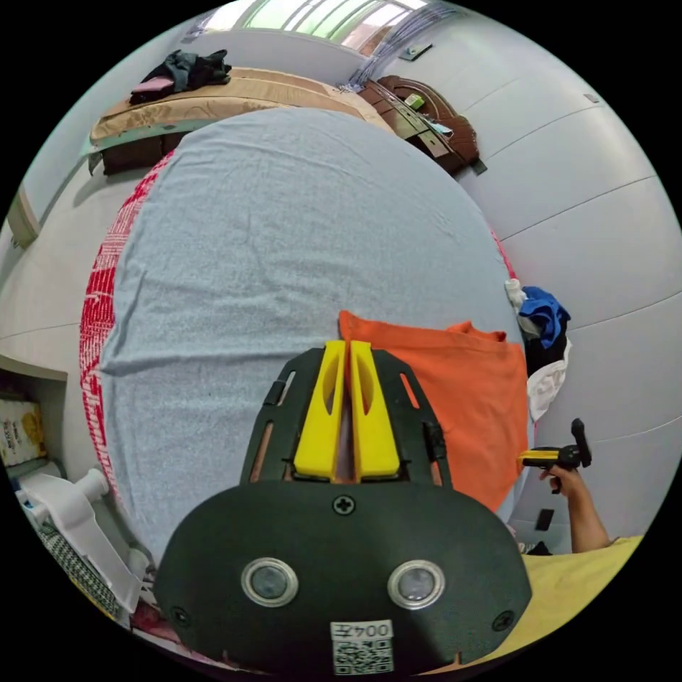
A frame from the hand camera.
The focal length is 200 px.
Let me know the depth of the point at column 457, row 271.
1) 17.1 inches
2) 8.3 inches
3) 35.5 inches

1)

How far into the scene is the point at column 166, row 322, counting from the camera?
1) 5.6 inches
2) 29.4 inches
3) 9.8 inches
4) 17.0 inches

1)

camera to the point at column 301, row 168 longer than camera to the point at column 475, row 286?
1) No
2) Yes

1)

please estimate depth for the point at column 347, row 176
1) 21.1 inches
2) 12.6 inches
3) 35.2 inches
4) 7.6 inches

2)

What is the true 3D distance from the point at column 433, row 344 to the point at column 394, row 272?
1) 2.4 inches
2) 5.1 inches
3) 3.5 inches

2)

From where this photo was taken, how far away is the point at column 394, row 272?
1) 12.0 inches
2) 5.9 inches

1)

